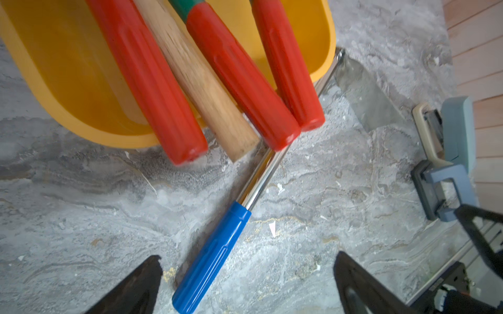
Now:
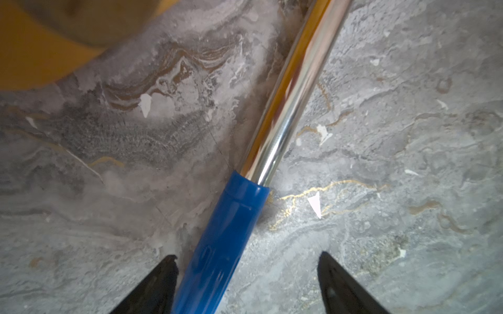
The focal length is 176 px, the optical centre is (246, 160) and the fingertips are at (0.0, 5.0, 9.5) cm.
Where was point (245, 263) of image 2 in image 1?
[228, 261]
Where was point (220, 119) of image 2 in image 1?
[229, 171]
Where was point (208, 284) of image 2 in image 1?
[211, 263]
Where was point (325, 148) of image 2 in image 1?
[280, 196]
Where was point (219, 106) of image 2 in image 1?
[230, 164]
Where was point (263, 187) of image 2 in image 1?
[249, 212]
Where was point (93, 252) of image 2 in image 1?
[136, 240]
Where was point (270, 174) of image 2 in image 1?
[253, 206]
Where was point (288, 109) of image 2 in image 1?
[266, 173]
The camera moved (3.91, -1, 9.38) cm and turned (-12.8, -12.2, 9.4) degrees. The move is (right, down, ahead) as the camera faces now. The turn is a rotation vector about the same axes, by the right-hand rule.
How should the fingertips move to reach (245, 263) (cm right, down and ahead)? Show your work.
Same point in image 1: (228, 261)
Lens distortion: small
With the camera's turn undone = (228, 261) rotated by (12.8, 12.2, -9.4) degrees = (278, 213)
Disparity in y = 213 − 263 = -50 px
Pixels from centre = 213 − 160 = 53 px
Depth = (focal length × move down − pixels from centre × move ahead) / disparity = (176 × (-1) − 53 × 9.38) / (-50) = (-176 − 497.14) / (-50) = -673.14 / (-50) = 13.5 cm
Right of the camera ≈ -0.1 cm
Down from the camera ≈ 7.4 cm
From the fingertips = (right, down, depth) − fingertips = (-0.1, 7.4, 13.5) − (0.0, 5.0, 9.5) = (-0.1, 2.4, 4.0) cm
Between the fingers? no
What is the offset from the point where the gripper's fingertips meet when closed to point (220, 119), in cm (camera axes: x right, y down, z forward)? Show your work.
Same point in image 1: (229, 171)
Lens distortion: small
With the camera's turn undone = (229, 171) rotated by (12.8, 12.2, -9.4) degrees = (265, 131)
Disparity in x = 265 − 220 = 45 px
Pixels from centre = 265 − 246 = 19 px
Depth = (focal length × move right − pixels from centre × move ahead) / disparity = (176 × 3.91 − 19 × 9.38) / 45 = (688.16 − 178.22) / 45 = 509.94 / 45 = 11.3 cm
Right of the camera = (x − centre x) × depth / focal length = (220 − 246) × 11.3 / 176 = -1.7 cm
Down from the camera = (y − centre y) × depth / focal length = (119 − 160) × 11.3 / 176 = -2.6 cm
From the fingertips = (right, down, depth) − fingertips = (-1.7, -2.6, 11.3) − (0.0, 5.0, 9.5) = (-1.7, -7.6, 1.8) cm
Between the fingers? no
